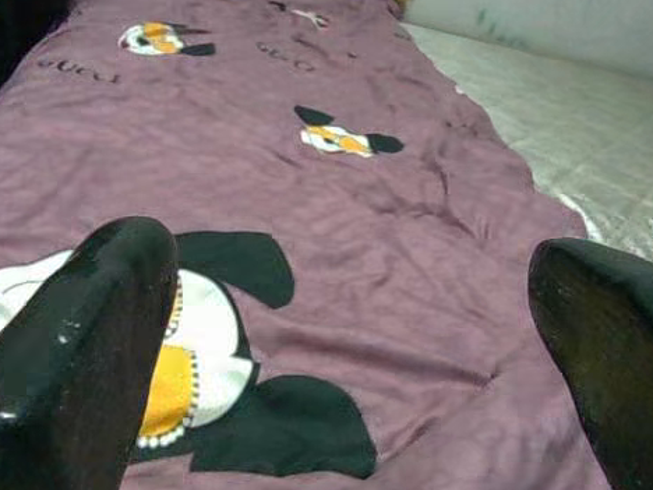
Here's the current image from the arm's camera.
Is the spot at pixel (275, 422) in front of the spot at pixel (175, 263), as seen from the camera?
No
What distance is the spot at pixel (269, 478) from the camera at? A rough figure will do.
28 centimeters.
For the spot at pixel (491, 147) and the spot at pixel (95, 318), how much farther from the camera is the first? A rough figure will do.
69 centimeters.
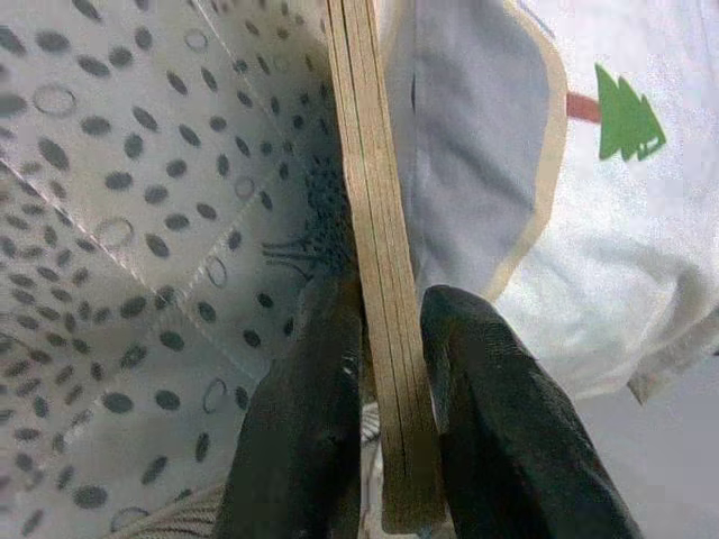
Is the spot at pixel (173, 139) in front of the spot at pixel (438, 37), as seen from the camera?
Yes
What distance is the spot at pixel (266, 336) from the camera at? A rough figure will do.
15 centimeters.
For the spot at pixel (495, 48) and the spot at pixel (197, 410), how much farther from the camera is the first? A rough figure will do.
8 centimeters.
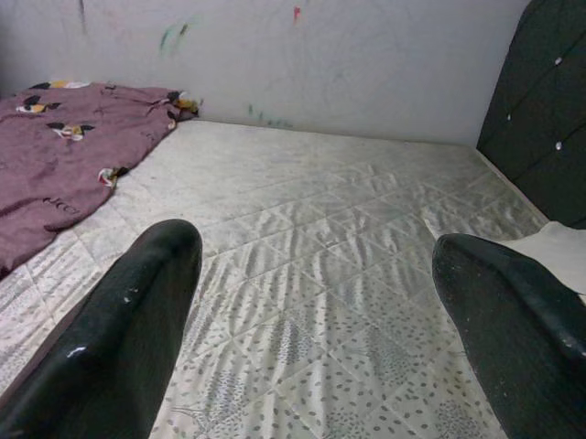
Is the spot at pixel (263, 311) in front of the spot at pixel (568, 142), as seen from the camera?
Yes
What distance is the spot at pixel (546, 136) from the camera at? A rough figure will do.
98 centimeters.
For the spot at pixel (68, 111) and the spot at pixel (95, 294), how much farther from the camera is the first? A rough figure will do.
115 centimeters.
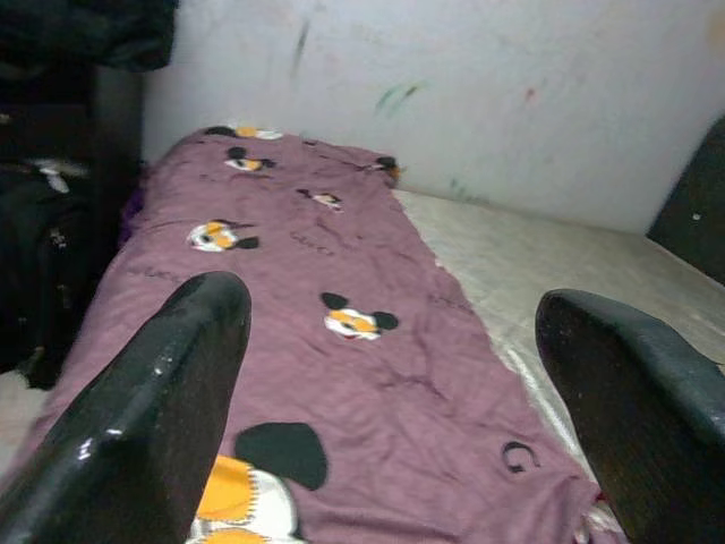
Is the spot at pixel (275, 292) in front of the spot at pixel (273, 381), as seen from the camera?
No
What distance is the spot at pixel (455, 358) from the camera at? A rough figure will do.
73 centimeters.
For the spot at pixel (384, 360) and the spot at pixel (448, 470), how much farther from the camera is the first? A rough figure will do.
15 centimeters.
